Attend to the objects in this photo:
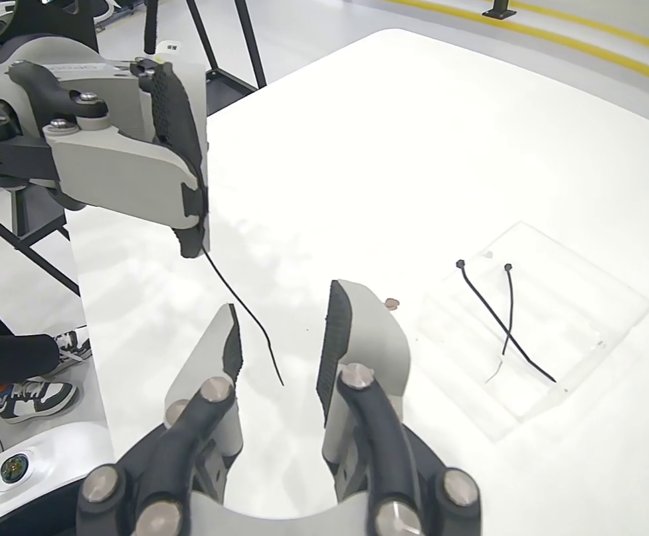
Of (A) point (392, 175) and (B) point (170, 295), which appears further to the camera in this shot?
(A) point (392, 175)

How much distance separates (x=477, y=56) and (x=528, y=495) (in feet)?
1.627

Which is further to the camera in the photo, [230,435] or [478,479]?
[478,479]

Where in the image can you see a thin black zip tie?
(257, 321)

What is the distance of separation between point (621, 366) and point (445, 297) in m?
0.116

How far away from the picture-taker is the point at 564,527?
165 mm

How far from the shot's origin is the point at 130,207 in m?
0.106

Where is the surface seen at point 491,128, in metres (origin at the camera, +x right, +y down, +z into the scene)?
(0.177, -0.147, 0.363)

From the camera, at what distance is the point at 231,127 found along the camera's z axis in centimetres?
44.1

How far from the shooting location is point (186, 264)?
0.311m

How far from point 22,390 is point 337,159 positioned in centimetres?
99.2

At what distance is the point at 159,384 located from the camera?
0.241m

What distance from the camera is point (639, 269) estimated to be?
9.81 inches

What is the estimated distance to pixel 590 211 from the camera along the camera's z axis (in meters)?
0.285

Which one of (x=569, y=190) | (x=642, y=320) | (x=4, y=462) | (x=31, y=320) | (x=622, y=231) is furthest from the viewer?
(x=31, y=320)

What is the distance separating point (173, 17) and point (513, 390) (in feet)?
10.471

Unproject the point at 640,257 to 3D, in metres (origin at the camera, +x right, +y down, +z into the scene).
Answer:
(0.242, -0.008, 0.255)

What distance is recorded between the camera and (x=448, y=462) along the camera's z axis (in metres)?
0.191
